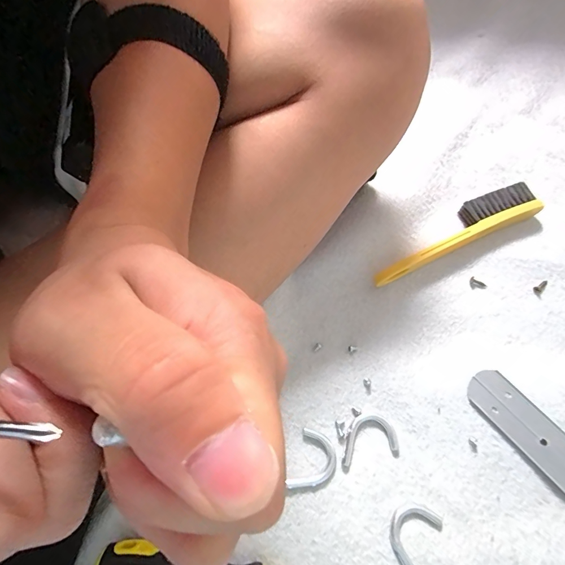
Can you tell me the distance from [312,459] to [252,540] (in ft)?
0.219

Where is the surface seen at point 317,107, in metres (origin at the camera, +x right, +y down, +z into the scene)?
(0.021, -0.107, 0.222)

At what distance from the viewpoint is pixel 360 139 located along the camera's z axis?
23.4 cm

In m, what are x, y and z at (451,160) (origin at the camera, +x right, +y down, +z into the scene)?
(0.164, -0.118, 0.354)

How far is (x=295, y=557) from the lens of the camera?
24.9 centimetres

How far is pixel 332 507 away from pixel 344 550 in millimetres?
26

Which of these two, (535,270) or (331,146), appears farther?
(535,270)

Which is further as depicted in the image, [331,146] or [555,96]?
[555,96]

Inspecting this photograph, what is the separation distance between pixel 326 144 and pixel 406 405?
0.203 m

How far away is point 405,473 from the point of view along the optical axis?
27.0 centimetres

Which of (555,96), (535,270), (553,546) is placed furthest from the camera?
(555,96)

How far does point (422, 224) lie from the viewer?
0.339 metres

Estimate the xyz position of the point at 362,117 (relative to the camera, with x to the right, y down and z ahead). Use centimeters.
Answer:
(5.0, -10.4, 22.9)

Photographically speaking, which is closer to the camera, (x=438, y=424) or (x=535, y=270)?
(x=438, y=424)

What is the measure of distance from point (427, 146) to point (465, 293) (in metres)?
0.148

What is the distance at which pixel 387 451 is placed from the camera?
275 mm

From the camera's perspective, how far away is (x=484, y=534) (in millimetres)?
255

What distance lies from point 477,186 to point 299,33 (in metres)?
0.237

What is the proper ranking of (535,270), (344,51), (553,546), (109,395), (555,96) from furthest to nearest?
(555,96)
(535,270)
(553,546)
(344,51)
(109,395)

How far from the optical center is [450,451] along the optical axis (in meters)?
0.275

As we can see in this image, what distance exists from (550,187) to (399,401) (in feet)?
0.863

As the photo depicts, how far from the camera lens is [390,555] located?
0.816 ft

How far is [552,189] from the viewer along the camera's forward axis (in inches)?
14.09
